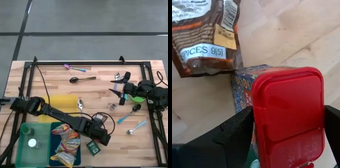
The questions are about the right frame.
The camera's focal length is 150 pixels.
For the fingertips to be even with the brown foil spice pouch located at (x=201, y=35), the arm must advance 15mm.
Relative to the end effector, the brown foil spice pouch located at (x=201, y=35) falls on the left.
